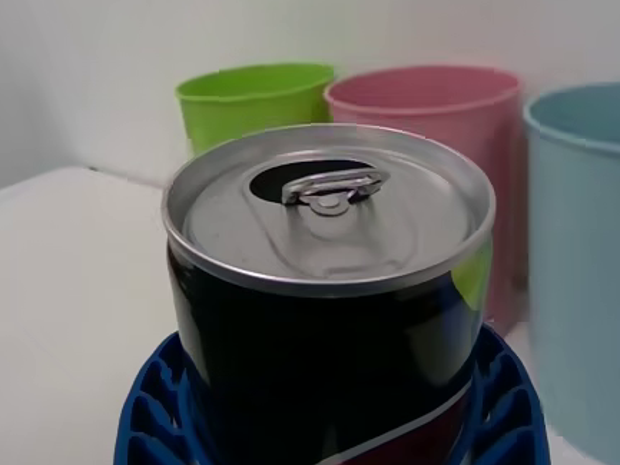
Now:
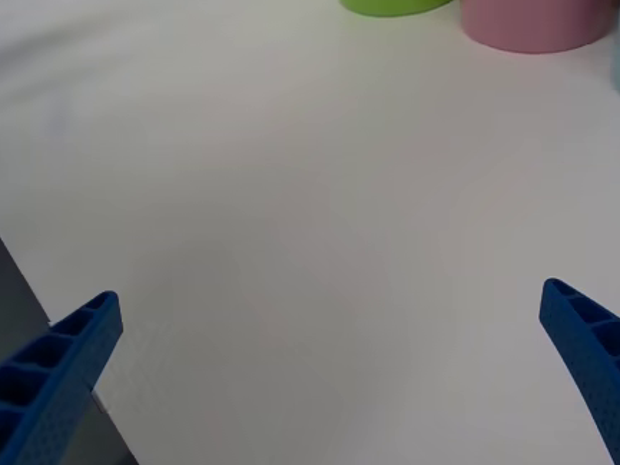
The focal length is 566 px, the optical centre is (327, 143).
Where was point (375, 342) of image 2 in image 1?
out of view
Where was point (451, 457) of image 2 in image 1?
out of view
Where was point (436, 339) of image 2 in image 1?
out of view
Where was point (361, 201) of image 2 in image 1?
out of view
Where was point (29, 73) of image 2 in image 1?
out of view
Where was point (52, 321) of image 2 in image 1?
out of view
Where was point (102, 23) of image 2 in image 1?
out of view
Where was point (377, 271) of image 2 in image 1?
out of view
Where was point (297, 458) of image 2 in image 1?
out of view
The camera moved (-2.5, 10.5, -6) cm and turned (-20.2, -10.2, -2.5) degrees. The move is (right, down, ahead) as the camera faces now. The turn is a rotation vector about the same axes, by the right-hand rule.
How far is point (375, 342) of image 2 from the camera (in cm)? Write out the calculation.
In image 1: out of view, so can't triangulate
Depth by eye ≈ 31.8 cm
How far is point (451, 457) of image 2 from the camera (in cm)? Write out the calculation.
In image 1: out of view, so can't triangulate
Depth by eye ≈ 26.4 cm
